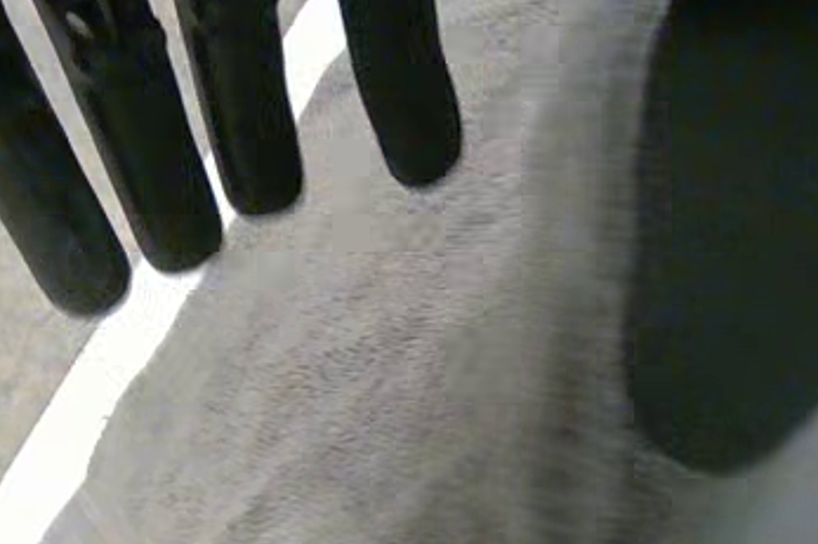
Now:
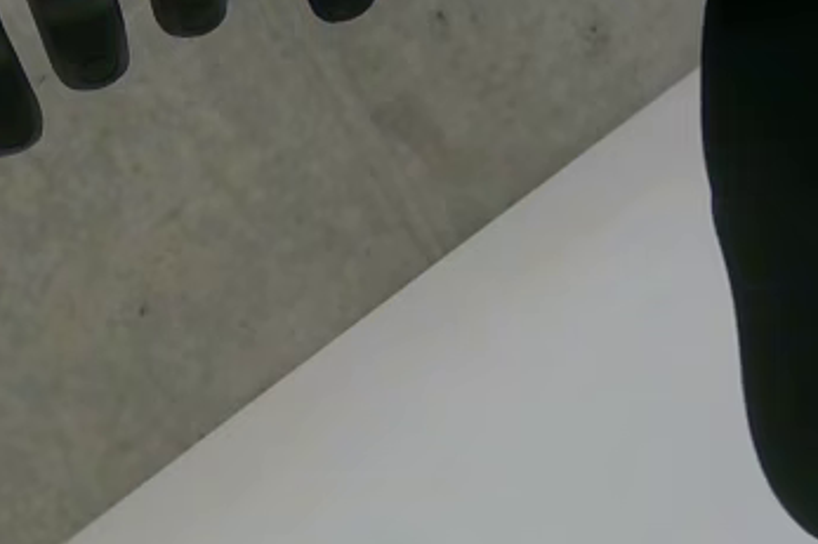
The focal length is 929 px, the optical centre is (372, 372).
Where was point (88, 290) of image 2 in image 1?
out of view
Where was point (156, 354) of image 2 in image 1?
out of view
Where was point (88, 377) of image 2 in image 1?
out of view
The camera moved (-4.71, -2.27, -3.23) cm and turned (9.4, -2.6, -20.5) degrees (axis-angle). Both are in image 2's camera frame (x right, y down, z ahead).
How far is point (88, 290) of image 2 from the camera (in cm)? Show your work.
In image 1: out of view, so can't triangulate
Depth ≈ 63.1 cm
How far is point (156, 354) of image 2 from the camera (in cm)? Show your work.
In image 1: out of view, so can't triangulate
Depth ≈ 65.3 cm
